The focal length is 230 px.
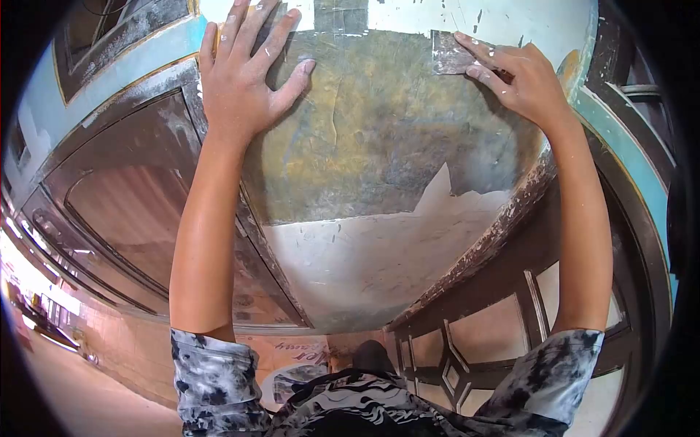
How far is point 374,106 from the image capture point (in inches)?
9.99

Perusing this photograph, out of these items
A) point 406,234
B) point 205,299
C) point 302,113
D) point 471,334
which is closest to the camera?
point 205,299

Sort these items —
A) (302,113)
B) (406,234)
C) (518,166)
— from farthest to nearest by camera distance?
(406,234) → (518,166) → (302,113)

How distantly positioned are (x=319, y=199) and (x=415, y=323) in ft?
4.46

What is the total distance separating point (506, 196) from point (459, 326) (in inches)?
26.55

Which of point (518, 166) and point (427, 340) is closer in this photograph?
point (518, 166)

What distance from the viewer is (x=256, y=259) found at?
572 mm

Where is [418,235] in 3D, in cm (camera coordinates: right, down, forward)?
(19.0, 3.2, 52.9)

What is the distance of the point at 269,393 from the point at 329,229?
193.3cm

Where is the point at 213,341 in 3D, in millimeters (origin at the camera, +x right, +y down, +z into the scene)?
(-144, 134, 195)

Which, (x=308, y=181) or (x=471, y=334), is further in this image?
(x=471, y=334)

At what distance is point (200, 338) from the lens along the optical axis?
0.19 meters

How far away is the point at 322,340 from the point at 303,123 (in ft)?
6.46

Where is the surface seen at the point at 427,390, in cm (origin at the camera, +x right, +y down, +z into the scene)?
(52.5, 102.7, 101.0)

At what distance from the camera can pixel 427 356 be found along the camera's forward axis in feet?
3.59

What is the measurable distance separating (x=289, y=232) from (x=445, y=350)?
991mm

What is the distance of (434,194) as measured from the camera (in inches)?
15.96

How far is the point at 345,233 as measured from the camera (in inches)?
19.11

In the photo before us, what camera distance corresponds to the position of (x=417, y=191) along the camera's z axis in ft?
1.29

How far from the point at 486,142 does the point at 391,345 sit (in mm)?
1934

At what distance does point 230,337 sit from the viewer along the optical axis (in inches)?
9.34

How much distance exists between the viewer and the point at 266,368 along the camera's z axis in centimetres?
163.2

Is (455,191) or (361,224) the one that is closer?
(455,191)
